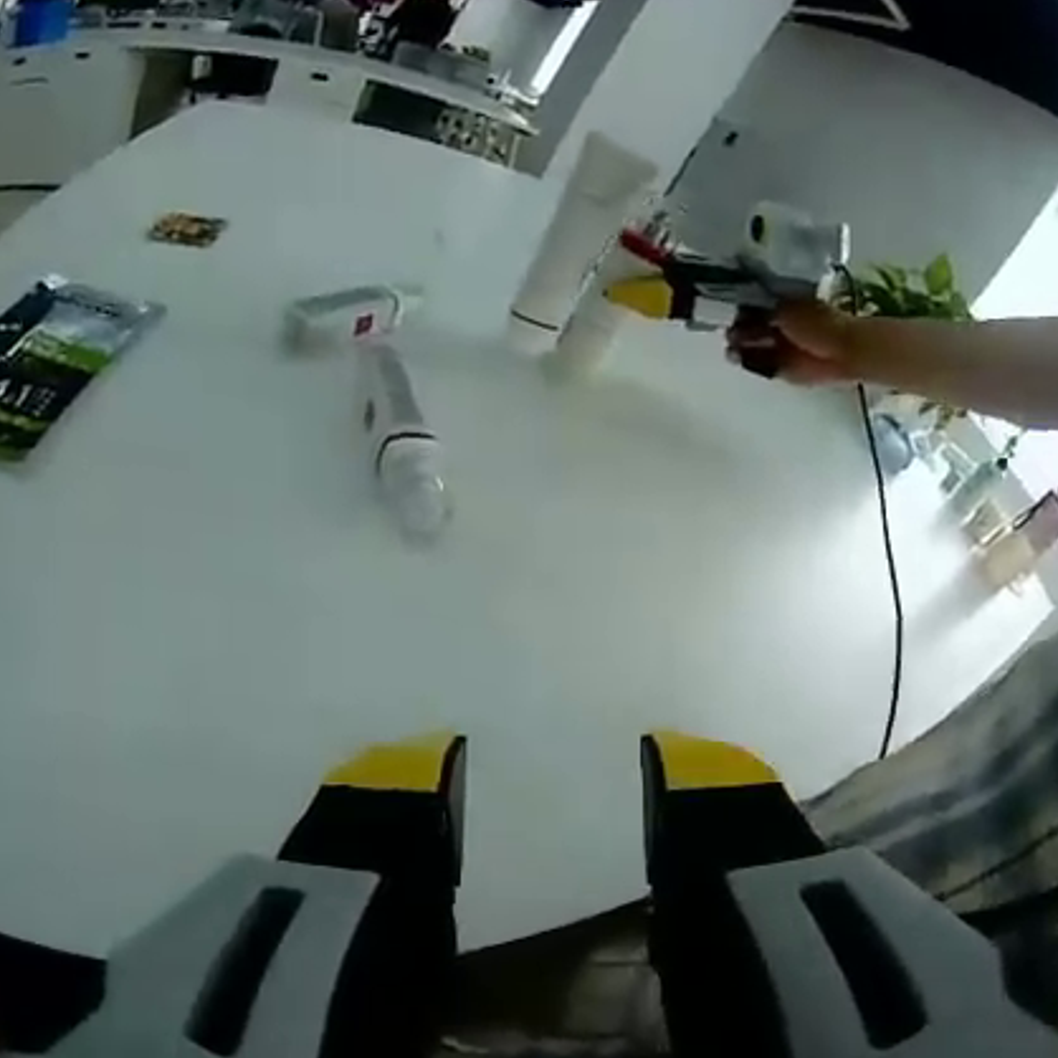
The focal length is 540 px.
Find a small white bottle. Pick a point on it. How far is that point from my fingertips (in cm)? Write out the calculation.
Where the fingertips would meet: at (534, 698), depth ≈ 12.4 cm
Small white bottle: at (406, 456), depth ≈ 25.4 cm
Ahead = object depth - fingertip depth = 25.4 - 12.4 = 13.0 cm
Right of the fingertips ≈ -6.5 cm
Down from the fingertips ≈ -6.8 cm
Distance = √(ahead² + right² + down²) = √(13.0² + (-6.5)² + (-6.8)²) = 16.0 cm
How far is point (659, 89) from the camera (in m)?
2.10
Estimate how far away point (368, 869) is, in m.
0.06
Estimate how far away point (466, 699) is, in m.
0.21
